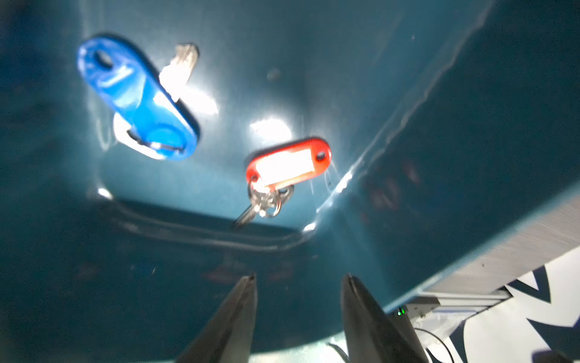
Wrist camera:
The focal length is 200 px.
With respect to the blue-tagged key at pixel 138,96, the red-tagged key at pixel 289,165 is positioned to the right in the frame.
The vertical direction in the image that takes the gripper toward the blue-tagged key at pixel 138,96 is up.
The sideways direction that takes the gripper away from the storage box at pixel 455,140 is left.
